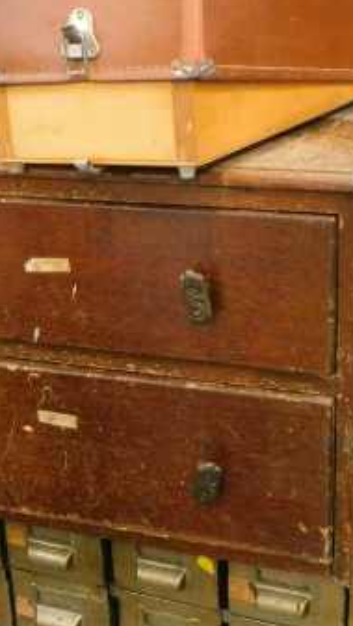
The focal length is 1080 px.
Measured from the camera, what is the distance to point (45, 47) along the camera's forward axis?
1181 mm

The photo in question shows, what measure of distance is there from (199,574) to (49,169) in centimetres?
59

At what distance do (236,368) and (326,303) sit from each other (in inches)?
5.5

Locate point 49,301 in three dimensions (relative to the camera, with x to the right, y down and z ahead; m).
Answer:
(-0.16, -0.01, 1.33)

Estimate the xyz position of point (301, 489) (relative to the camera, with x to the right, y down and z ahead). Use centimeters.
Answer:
(15, 21, 125)

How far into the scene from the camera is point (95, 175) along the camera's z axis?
1237 millimetres

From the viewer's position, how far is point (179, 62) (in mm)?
1103

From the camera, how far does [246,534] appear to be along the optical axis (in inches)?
51.1

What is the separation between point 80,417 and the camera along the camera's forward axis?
135cm

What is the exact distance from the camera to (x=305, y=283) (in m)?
1.18

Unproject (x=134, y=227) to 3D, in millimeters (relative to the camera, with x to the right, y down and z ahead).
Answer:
(-48, -97, 1240)

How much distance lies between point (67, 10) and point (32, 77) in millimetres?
82

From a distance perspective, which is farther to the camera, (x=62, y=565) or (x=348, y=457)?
(x=62, y=565)

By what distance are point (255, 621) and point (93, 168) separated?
2.18 feet

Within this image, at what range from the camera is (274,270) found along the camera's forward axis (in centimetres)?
119

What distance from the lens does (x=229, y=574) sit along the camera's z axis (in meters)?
1.45

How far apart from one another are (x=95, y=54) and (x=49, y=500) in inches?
22.9

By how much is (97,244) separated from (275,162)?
0.75ft

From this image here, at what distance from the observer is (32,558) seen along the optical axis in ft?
5.17

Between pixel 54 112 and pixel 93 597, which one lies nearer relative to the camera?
pixel 54 112

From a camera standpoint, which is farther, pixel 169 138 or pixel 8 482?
pixel 8 482
